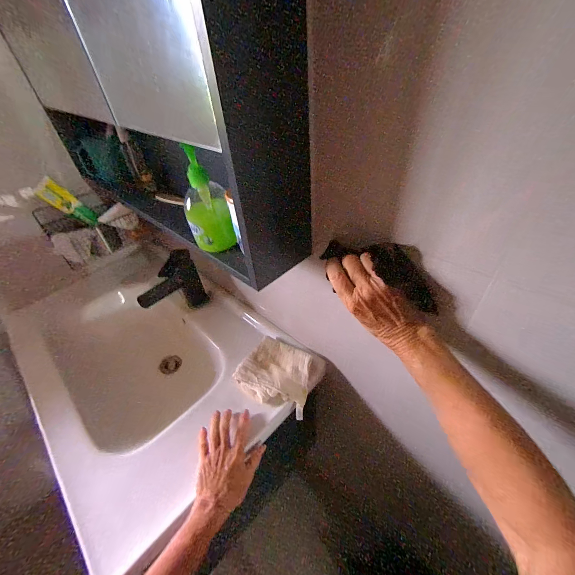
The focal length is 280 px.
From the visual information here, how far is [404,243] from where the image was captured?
31.9 cm

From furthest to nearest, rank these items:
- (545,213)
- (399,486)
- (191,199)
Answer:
(399,486)
(191,199)
(545,213)

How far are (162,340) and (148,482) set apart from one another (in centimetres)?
39.5

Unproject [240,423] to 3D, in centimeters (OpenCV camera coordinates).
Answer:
(-8.6, 24.9, 51.7)

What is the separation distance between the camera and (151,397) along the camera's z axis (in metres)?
0.81

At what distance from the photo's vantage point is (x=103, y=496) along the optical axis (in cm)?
47.8

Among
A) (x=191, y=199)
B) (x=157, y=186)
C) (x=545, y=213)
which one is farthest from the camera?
(x=157, y=186)

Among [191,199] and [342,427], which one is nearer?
[191,199]

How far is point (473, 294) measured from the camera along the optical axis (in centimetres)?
29.7

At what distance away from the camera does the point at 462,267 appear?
0.29m

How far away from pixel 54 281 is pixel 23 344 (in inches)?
7.81

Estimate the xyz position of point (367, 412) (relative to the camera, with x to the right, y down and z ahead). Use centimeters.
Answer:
(15.2, 23.8, 53.7)

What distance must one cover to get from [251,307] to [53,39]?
0.77 metres

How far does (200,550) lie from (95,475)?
9.95 inches

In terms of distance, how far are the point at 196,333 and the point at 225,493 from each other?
46.0 cm

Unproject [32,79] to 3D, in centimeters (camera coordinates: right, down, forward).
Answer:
(-58.4, -47.8, 64.6)

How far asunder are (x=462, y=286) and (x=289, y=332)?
477mm

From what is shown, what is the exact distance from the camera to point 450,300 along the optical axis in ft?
1.04

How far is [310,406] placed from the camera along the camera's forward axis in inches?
22.27

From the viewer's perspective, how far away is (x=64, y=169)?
2.700 ft

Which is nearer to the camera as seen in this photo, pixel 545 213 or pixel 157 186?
pixel 545 213

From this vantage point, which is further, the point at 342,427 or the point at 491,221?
the point at 342,427

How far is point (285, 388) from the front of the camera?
1.856ft
